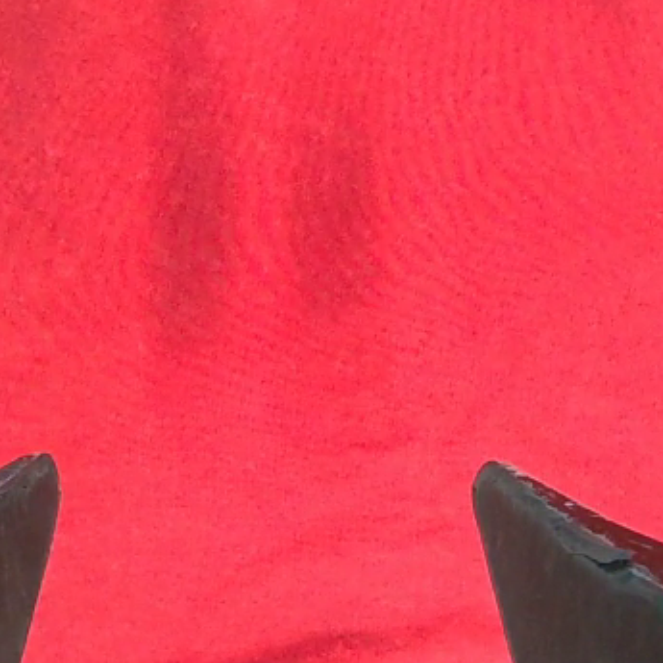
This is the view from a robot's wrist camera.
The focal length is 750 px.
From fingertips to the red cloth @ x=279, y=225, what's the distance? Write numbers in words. Four inches.
